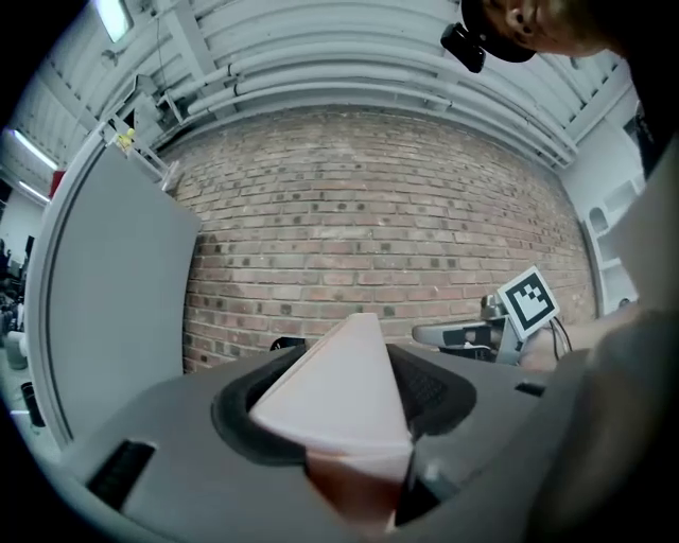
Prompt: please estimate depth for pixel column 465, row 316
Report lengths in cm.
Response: Along the camera's viewing axis, pixel column 465, row 316 is 52.2 cm out.

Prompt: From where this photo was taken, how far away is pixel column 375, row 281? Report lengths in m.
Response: From the viewpoint of this photo, pixel column 375, row 281 is 0.561 m away.

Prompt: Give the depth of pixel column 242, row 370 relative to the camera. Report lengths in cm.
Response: Seen from the camera, pixel column 242, row 370 lies at a depth of 6.7 cm.

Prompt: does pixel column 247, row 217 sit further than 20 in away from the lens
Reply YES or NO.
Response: YES

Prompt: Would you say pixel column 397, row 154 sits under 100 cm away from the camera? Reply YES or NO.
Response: YES

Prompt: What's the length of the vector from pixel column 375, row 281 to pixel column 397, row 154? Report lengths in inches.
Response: distance from pixel column 375, row 281 to pixel column 397, row 154 is roughly 27.0 in

